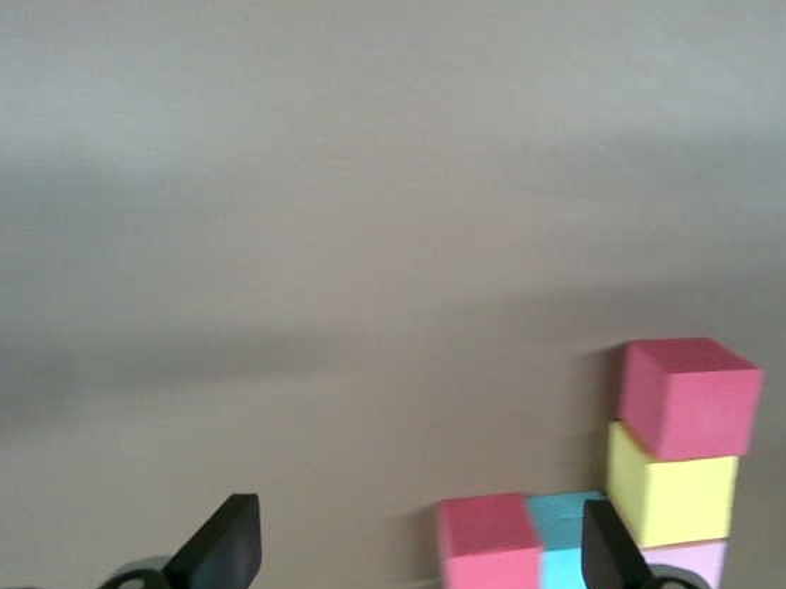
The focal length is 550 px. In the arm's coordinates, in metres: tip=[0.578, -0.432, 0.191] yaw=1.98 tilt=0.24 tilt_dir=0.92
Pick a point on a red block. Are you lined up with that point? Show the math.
Red block: pixel (690, 394)
Where the gripper would land: (404, 329)
Gap right in the image ≈ 0.166 m
Gap up in the image ≈ -0.031 m
Image right, in the arm's axes = (cos(yaw), sin(yaw)) = (cos(1.98), sin(1.98)) = (-0.398, 0.917)
Image up, in the arm's axes = (-sin(yaw), cos(yaw)) = (-0.917, -0.398)
Move = gap right × image right + gap up × image up = 0.166 × (-0.398, 0.917) + (-0.031) × (-0.917, -0.398) = (-0.038, 0.165) m
New position = tip + move = (0.578, -0.432) + (-0.038, 0.165) = (0.540, -0.267) m
Distance to move = √((-0.038)² + 0.165²) = 0.169 m
Lined up (within 0.02 m)? 0.169 ≥ 0.02, so no
